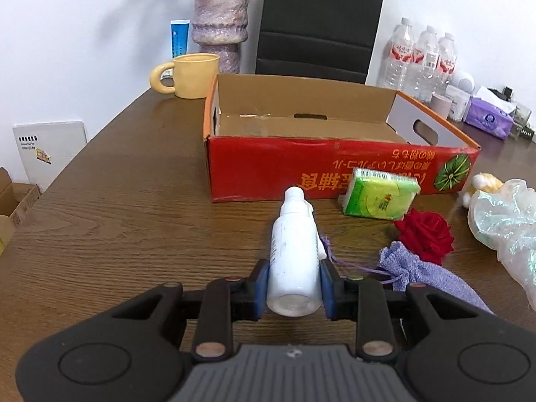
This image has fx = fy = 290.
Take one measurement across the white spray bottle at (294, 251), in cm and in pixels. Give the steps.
Physical size ≈ 3.2 cm
Edge pixels: (270, 249), (325, 254)
Size in the image = √((325 - 270)² + (254 - 249)²) = 55 px
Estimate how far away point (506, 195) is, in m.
0.201
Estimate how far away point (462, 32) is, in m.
0.636
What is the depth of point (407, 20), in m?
0.596
